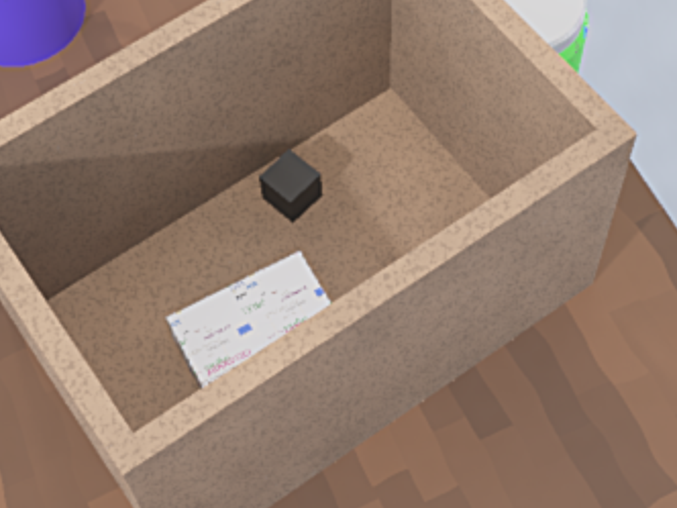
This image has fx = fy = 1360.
estimated depth of the cube at x=290, y=186: 83 centimeters
estimated depth of the spot at x=417, y=117: 88 centimeters
estimated depth of the spot at x=182, y=62: 73 centimeters
